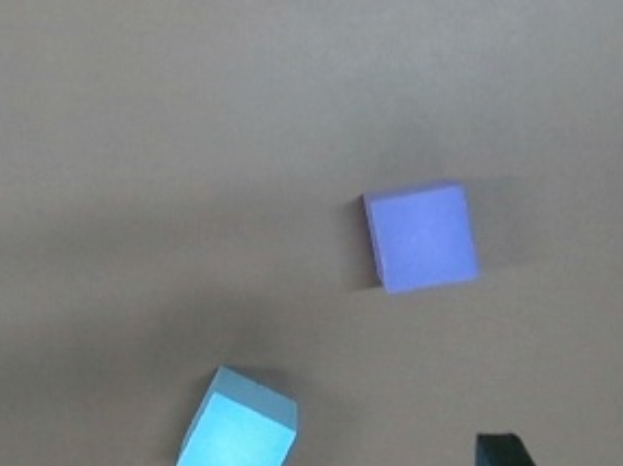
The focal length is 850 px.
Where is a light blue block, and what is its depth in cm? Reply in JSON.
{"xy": [242, 434], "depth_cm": 53.9}
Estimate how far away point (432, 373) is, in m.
0.595
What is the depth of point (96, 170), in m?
0.591
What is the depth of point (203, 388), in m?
0.596
